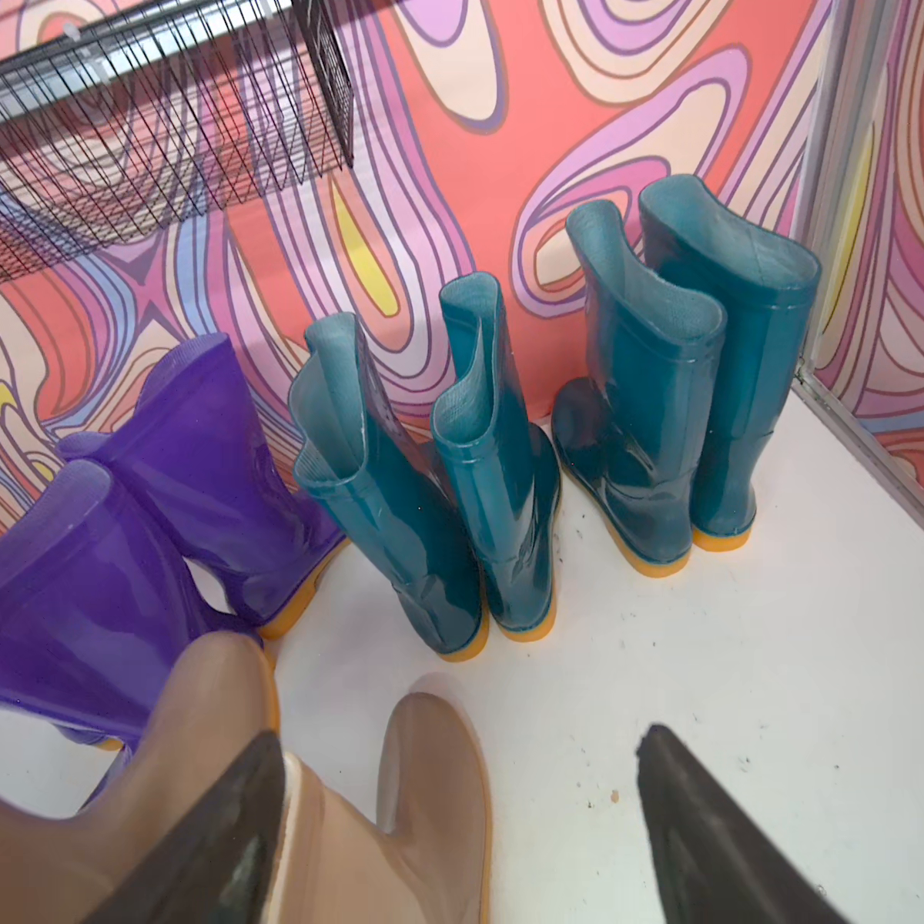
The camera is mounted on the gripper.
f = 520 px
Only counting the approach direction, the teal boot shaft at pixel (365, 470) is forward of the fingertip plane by 7.4 in.
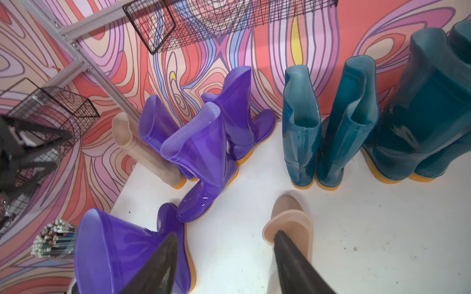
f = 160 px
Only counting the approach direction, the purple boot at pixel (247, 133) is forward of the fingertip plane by 15.8 in.
